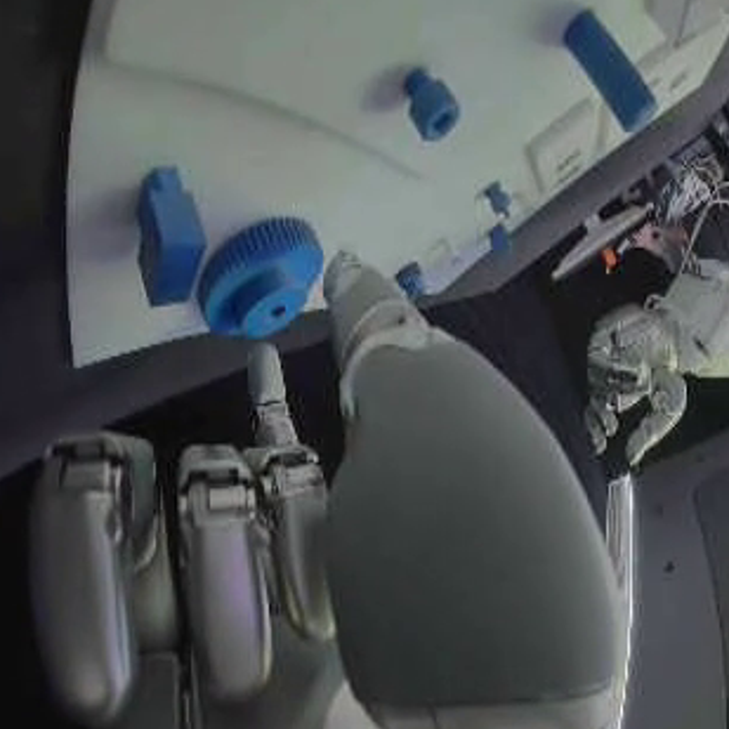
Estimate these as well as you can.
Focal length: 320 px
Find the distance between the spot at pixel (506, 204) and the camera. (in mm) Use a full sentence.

The camera is separated from the spot at pixel (506, 204) by 206 mm.

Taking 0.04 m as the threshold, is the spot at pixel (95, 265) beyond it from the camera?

Yes

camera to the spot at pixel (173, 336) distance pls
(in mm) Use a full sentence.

From where the picture was taken, the spot at pixel (173, 336) is about 143 mm away.

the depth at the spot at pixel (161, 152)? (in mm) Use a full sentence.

The z-distance from the camera to the spot at pixel (161, 152) is 69 mm.

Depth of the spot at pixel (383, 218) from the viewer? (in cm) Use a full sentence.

The spot at pixel (383, 218) has a depth from the camera of 16.6 cm.

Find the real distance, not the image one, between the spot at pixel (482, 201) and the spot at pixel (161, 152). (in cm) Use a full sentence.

In the real scene, the spot at pixel (482, 201) and the spot at pixel (161, 152) are separated by 21.4 cm, point to point.

